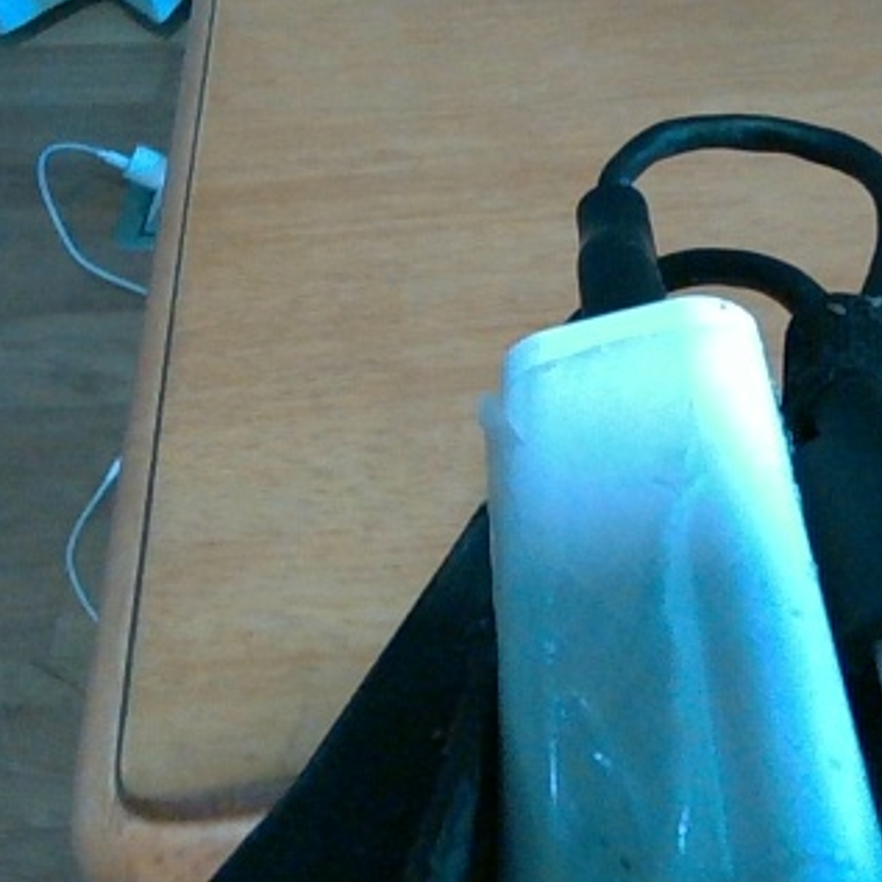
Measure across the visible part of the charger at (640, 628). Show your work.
True size ≈ 2.1 cm
Edges: (499, 639), (823, 614)
Size in the image = sqrt((823 - 499)^2 + (639 - 614)^2) = 325 px
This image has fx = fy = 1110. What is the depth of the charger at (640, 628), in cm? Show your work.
Distance from the camera = focal length * true size / size in the image = 1110 * 2.1 / 325 = 7.2 cm
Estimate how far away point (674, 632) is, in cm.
6.8
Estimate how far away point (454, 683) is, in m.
0.075
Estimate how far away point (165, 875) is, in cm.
15.8
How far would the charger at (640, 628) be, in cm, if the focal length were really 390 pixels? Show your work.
Distance from the camera = focal length * true size / size in the image = 390 * 2.1 / 325 = 2.5 cm
